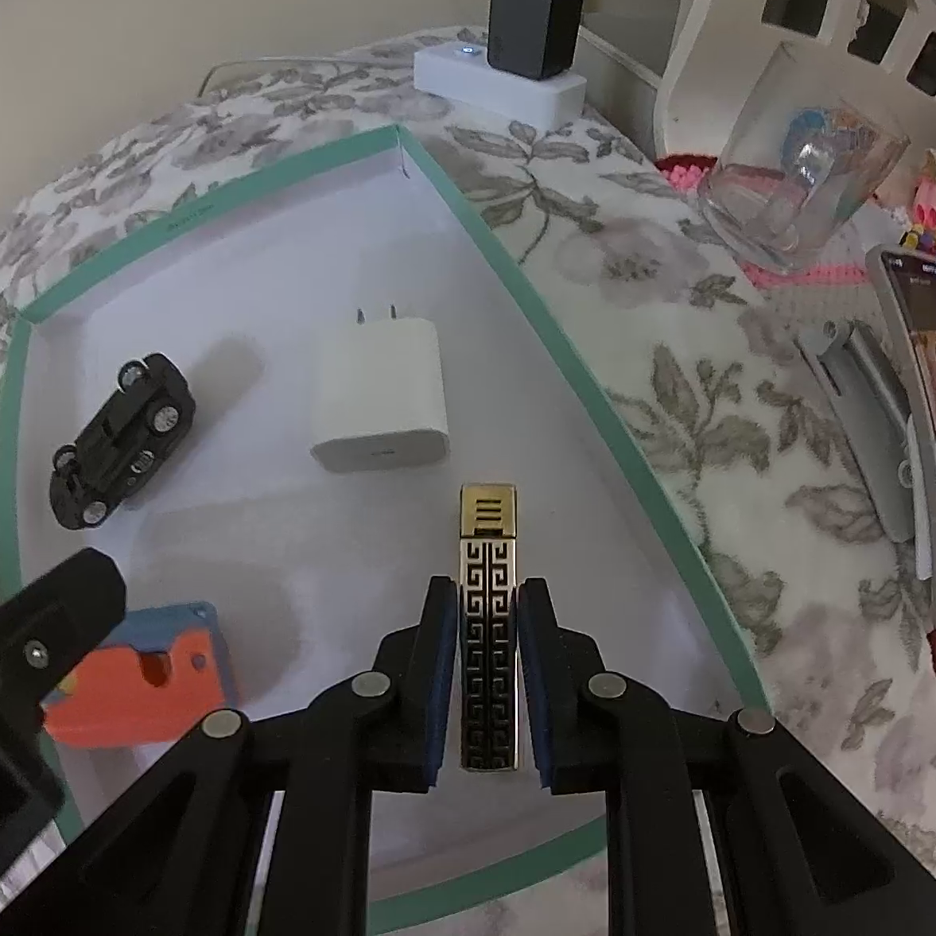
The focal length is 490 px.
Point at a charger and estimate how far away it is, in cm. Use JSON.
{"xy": [381, 403], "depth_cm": 14.1}
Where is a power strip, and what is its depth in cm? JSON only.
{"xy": [504, 77], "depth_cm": 23.2}
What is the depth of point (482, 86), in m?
0.244
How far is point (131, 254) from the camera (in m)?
0.186
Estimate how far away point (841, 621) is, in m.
0.143
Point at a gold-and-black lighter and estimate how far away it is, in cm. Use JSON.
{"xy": [488, 538], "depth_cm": 13.1}
